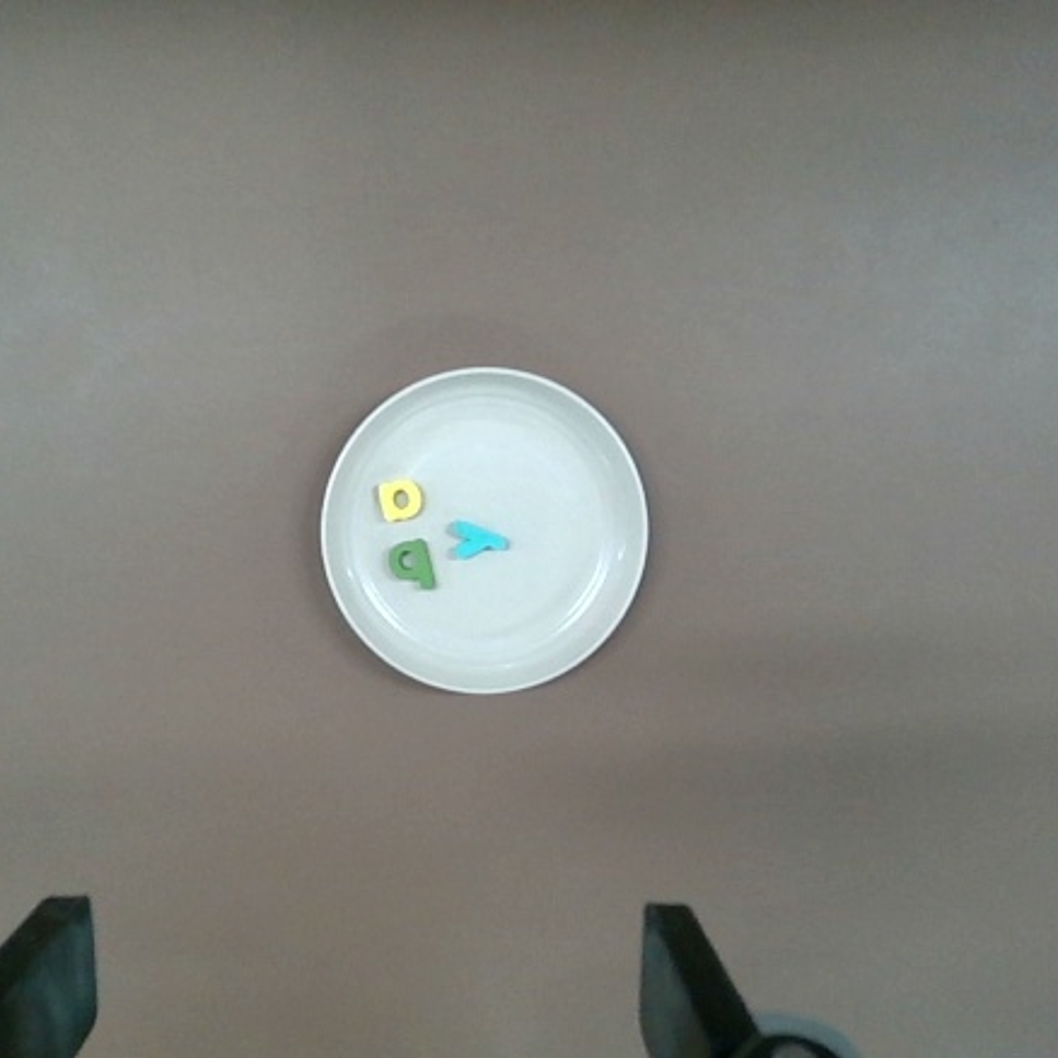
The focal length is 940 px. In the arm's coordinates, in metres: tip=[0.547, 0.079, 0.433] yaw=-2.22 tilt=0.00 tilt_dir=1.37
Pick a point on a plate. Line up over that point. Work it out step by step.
Plate: pixel (484, 520)
Spot straight below the gripper: (417, 597)
Offset right in the image ~ 0.042 m
Offset up in the image ~ 0.048 m
Image right, in the arm's axes = (cos(yaw), sin(yaw)) = (cos(-2.22), sin(-2.22)) = (-0.605, -0.797)
Image up, in the arm's axes = (-sin(yaw), cos(yaw)) = (0.797, -0.605)
Move = offset right * image right + offset up * image up = 0.042 * (-0.605, -0.797) + 0.048 * (0.797, -0.605) = (0.013, -0.063) m
Goal = tip + move = (0.547, 0.079) + (0.013, -0.063) = (0.560, 0.016) m
Distance to move = sqrt(0.013**2 + (-0.063)**2) = 0.064 m
Lined up to begin with (within 0.02 m)? 0.064 >= 0.02, so no
